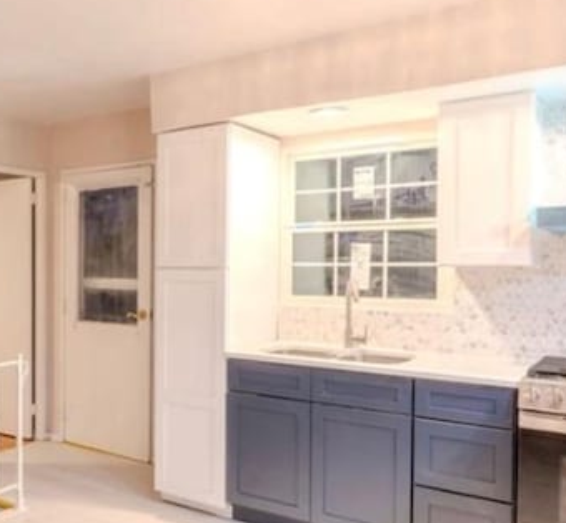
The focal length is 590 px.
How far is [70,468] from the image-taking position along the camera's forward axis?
404cm

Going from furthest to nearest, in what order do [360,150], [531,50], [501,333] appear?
1. [360,150]
2. [501,333]
3. [531,50]

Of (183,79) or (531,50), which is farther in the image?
(183,79)

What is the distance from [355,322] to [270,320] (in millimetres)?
521

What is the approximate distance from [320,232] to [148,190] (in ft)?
4.53

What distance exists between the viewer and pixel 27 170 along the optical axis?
4.68 meters

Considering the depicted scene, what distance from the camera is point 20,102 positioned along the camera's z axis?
416cm

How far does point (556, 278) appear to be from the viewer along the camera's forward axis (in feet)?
8.89

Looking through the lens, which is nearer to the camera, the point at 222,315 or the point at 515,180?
the point at 515,180

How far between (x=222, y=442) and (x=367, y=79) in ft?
6.56

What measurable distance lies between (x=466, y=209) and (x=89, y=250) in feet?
9.88

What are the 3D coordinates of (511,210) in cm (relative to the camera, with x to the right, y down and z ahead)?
(102, -22, 258)

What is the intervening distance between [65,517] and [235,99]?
2.40 metres

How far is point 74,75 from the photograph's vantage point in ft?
11.7

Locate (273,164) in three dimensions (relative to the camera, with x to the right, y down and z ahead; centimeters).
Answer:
(-5, -58, 357)

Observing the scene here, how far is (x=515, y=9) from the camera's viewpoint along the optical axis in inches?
92.1

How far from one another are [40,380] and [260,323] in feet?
7.34

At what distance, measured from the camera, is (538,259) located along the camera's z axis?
9.00ft

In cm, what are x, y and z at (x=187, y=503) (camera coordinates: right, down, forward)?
(-53, 137, 336)

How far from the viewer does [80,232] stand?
4683 mm

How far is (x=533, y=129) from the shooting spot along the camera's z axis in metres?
2.53

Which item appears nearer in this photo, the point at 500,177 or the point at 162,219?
the point at 500,177

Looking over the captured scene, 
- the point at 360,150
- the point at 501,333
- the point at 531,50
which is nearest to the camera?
the point at 531,50
